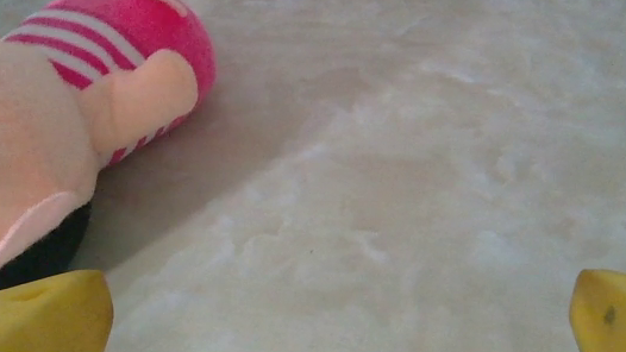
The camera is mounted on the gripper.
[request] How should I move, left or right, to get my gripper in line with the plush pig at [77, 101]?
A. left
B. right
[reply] A
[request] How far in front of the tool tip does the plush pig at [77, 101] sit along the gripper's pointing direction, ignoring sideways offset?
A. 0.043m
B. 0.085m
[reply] B
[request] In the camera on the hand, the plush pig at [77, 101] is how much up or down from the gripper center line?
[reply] Up 0.005m
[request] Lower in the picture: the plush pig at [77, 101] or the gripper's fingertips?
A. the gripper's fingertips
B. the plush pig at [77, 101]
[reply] A
